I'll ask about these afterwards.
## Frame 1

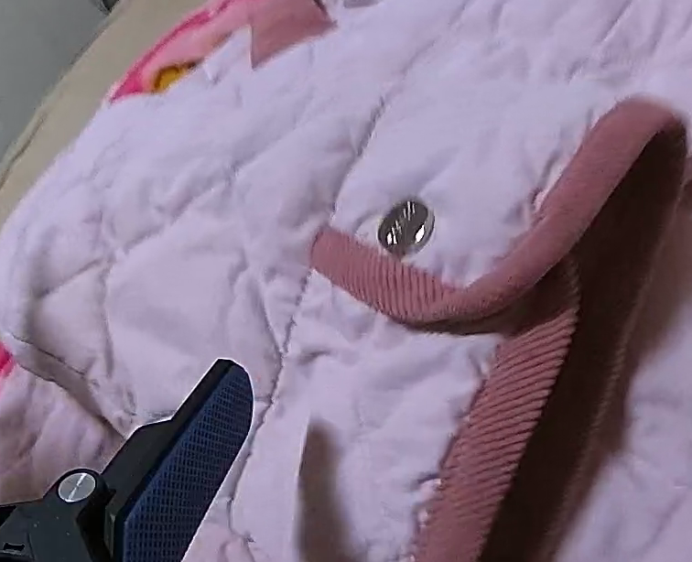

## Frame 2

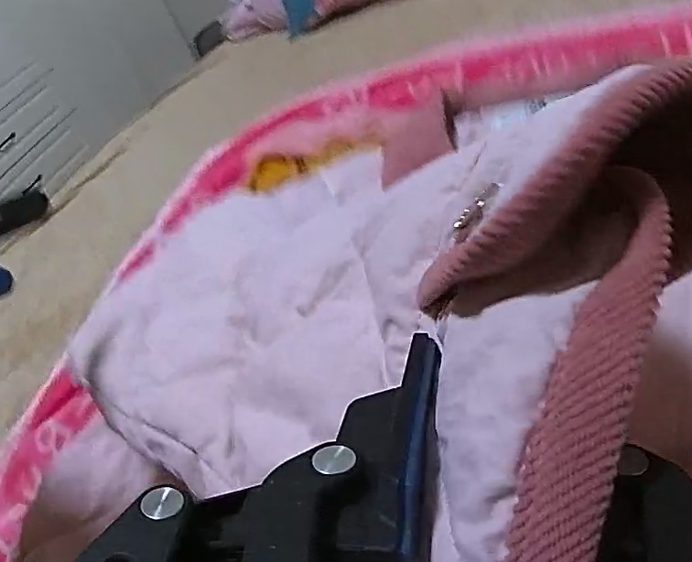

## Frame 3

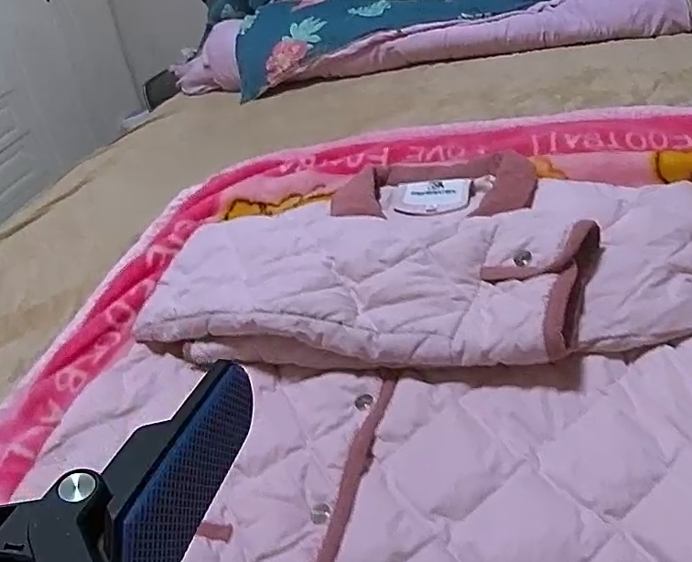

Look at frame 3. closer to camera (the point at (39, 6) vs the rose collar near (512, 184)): the rose collar near (512, 184)
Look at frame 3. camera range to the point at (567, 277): 14.7 inches
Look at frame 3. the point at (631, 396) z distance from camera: 12.6 inches
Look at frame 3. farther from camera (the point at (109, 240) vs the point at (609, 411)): the point at (109, 240)
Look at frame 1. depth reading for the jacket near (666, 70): 5.8 inches
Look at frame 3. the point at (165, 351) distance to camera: 20.5 inches
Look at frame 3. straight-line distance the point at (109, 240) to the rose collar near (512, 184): 27.5 inches
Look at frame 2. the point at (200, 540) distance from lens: 3.0 inches
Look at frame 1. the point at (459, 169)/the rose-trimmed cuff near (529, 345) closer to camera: the rose-trimmed cuff near (529, 345)
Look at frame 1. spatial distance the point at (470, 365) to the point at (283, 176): 4.1 inches
